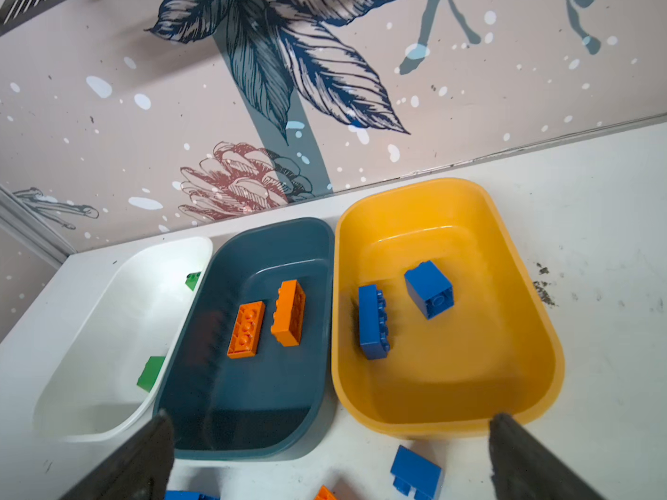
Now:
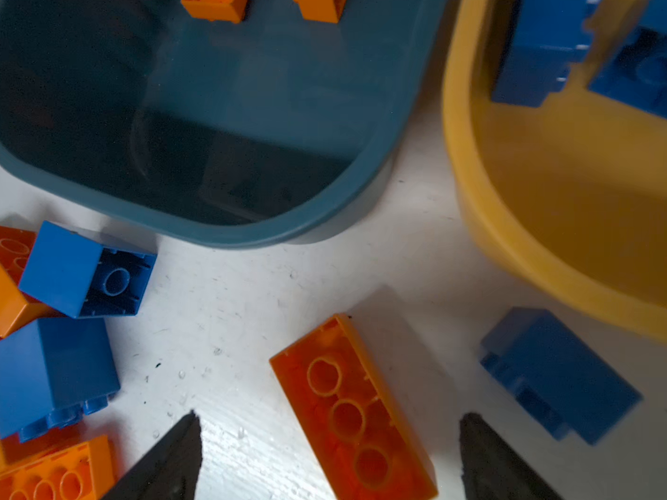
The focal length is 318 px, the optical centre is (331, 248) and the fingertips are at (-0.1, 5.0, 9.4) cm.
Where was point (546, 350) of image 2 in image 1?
[404, 462]
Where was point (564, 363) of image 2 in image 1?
[412, 465]
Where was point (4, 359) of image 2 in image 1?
out of view
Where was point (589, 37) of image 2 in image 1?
[383, 330]
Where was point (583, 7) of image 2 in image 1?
[378, 311]
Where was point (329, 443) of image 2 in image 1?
out of view
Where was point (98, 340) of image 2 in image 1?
out of view
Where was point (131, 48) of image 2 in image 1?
[203, 382]
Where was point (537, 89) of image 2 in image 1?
[379, 351]
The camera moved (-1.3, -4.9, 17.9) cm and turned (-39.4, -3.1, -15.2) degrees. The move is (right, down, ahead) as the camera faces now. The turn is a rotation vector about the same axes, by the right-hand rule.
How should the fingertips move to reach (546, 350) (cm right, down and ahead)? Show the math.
In image 1: (404, 462)
Lens distortion: small
Corrected for the turn = (404, 462) rotated by (39.4, 3.1, 15.2) degrees = (386, 232)
Parallax in x = 386 - 546 = -160 px
Pixels from centre = 386 - 331 = 55 px
Depth = (focal length * move right - pixels from centre * move ahead) / parallax = (318 * (-1.3) - 55 * 17.9) / (-160) = (-413.4 - 984.5) / (-160) = -1397.9 / (-160) = 8.7 cm
Right of the camera = (x - centre x) * depth / focal length = (546 - 331) * 8.7 / 318 = 5.9 cm
Down from the camera = (y - centre y) * depth / focal length = (350 - 248) * 8.7 / 318 = 2.8 cm
Offset = (right, down, depth) - fingertips = (5.9, 2.8, 8.7) - (-0.1, 5.0, 9.4) = (6.0, -2.2, -0.7) cm
Is that point where the fingertips would close? no
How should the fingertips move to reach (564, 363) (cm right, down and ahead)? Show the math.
In image 1: (412, 465)
Lens distortion: small
Corrected for the turn = (412, 465) rotated by (39.4, 3.1, 15.2) degrees = (391, 235)
Parallax in x = 391 - 564 = -173 px
Pixels from centre = 391 - 331 = 60 px
Depth = (focal length * move right - pixels from centre * move ahead) / parallax = (318 * (-1.3) - 60 * 17.9) / (-173) = (-413.4 - 1074) / (-173) = -1487.4 / (-173) = 8.6 cm
Right of the camera: about 6.3 cm
Down from the camera: about 2.9 cm
Offset = (right, down, depth) - fingertips = (6.3, 2.9, 8.6) - (-0.1, 5.0, 9.4) = (6.4, -2.1, -0.8) cm
Is that point where the fingertips would close? no
